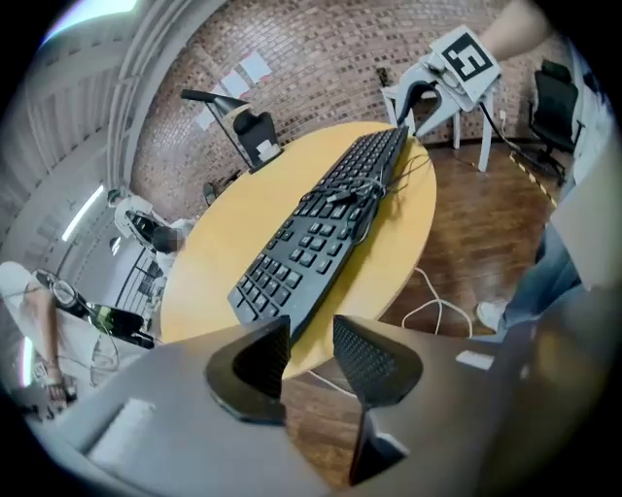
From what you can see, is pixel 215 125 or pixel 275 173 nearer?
pixel 275 173

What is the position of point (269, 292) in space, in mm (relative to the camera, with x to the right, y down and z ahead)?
(-45, 52, 157)

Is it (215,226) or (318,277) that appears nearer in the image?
(318,277)

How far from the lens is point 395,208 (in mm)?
170

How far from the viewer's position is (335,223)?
0.555 feet

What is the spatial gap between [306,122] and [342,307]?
184.7cm

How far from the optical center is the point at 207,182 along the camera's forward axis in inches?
83.91

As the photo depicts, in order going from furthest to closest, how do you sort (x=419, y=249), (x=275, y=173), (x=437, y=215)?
1. (x=437, y=215)
2. (x=275, y=173)
3. (x=419, y=249)

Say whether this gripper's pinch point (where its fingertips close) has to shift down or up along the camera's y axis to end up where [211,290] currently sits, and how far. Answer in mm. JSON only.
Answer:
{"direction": "down", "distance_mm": 39}

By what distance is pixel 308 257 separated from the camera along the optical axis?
0.157 m

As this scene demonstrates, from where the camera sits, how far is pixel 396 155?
0.198m

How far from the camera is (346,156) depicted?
10.27 inches

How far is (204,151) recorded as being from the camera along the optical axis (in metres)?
1.664

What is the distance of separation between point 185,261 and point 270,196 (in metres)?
0.441

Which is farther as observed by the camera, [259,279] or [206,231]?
[206,231]

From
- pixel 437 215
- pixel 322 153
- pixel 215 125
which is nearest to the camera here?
pixel 322 153

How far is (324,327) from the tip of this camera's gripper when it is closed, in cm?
3.4

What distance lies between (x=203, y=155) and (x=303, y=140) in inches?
82.76

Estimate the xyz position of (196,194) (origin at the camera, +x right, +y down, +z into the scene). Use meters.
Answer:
(-2.247, -1.024, 2.399)

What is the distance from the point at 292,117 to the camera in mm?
1291

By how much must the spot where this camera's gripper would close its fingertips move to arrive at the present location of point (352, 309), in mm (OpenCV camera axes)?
(32, 7, 21)

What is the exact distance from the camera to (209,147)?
5.259 feet

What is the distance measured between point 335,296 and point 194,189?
3.313 meters

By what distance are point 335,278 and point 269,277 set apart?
0.081 metres

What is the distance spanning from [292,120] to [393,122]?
3.505 ft

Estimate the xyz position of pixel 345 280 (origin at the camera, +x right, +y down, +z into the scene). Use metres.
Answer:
(0.037, 0.036, 0.150)

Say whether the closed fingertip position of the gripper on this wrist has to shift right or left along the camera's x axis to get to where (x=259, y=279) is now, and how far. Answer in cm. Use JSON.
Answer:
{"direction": "left", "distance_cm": 7.4}
